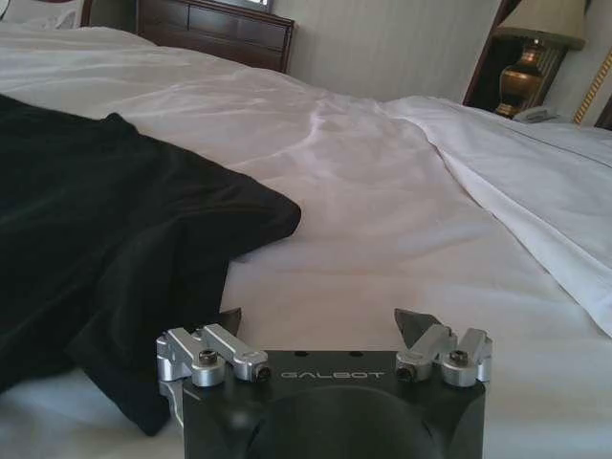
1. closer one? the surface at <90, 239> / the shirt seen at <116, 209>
Of the surface at <90, 239> and the shirt seen at <116, 209>, the one in front from the camera's view is the surface at <90, 239>.
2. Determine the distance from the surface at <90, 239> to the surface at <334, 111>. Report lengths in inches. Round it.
Measured point to point, the surface at <90, 239> and the surface at <334, 111> are 30 in apart.
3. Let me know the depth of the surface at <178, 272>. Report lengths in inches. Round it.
The depth of the surface at <178, 272> is 8 in.
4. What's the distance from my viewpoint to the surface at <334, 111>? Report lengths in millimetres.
The surface at <334, 111> sits 893 mm from the camera.
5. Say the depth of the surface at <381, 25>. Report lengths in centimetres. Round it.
From the viewpoint of this photo, the surface at <381, 25> is 297 cm away.
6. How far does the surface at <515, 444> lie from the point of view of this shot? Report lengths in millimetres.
The camera sees the surface at <515, 444> at a depth of 156 mm.
